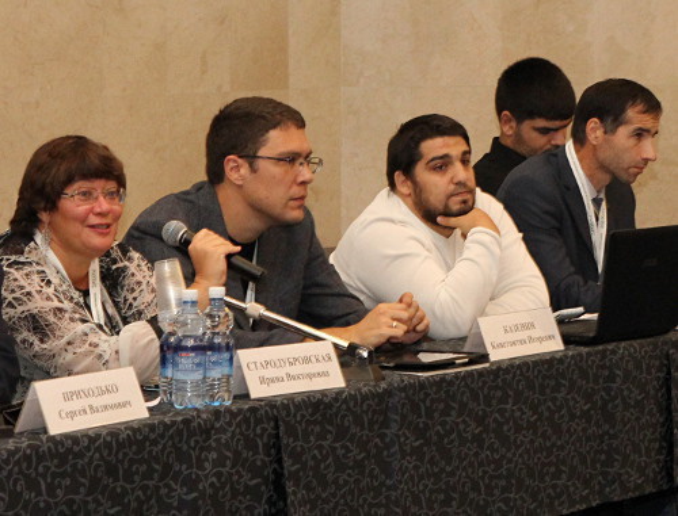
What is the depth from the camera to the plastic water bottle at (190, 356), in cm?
425.0
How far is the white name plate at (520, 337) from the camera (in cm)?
542.2
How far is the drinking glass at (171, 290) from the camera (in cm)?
457.5
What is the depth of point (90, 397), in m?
3.954
